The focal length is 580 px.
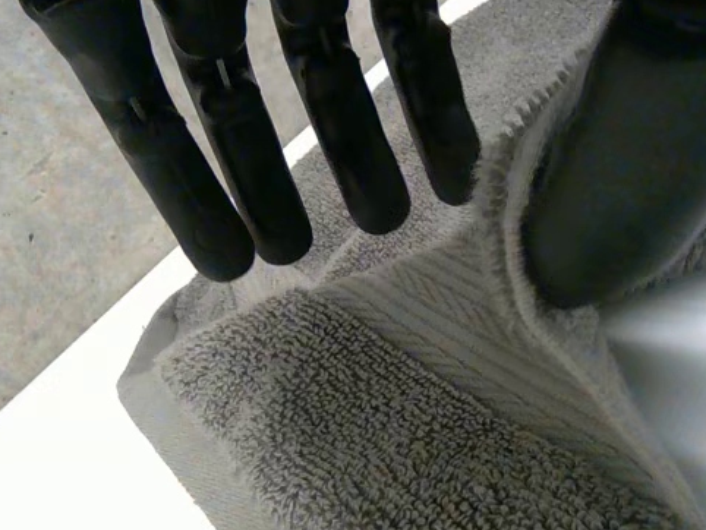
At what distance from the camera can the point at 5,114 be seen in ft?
1.81

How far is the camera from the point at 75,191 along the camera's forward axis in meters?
0.58

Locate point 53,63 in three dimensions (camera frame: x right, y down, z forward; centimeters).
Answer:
(-28.2, -19.0, 56.5)

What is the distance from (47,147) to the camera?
569mm

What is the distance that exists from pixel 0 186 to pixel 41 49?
0.441ft

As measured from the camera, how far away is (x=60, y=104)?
57.1 centimetres

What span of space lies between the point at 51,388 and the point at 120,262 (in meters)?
0.14

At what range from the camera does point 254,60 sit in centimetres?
65.2

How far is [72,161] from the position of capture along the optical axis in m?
0.58

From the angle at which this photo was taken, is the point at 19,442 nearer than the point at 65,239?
Yes

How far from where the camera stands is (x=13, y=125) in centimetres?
55.5

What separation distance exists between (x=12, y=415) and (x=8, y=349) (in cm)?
7.3

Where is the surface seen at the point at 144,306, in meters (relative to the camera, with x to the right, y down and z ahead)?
(-0.193, 0.039, 0.546)

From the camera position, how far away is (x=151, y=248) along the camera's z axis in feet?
2.03

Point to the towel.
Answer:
(418, 469)

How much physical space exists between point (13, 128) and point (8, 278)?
0.464 ft
